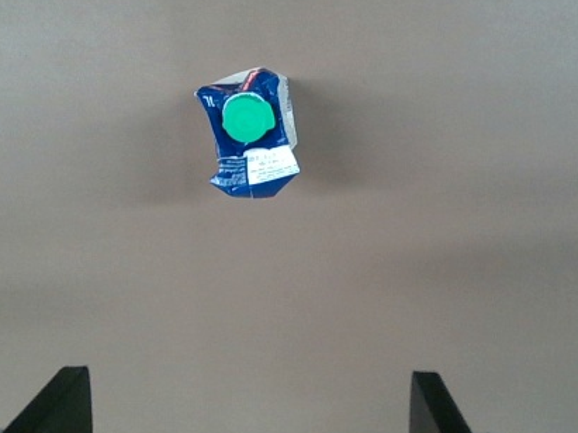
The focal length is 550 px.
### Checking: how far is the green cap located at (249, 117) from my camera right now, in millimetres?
It's roughly 365 mm from the lens.

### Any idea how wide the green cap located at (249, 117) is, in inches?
Roughly 1.4 in.

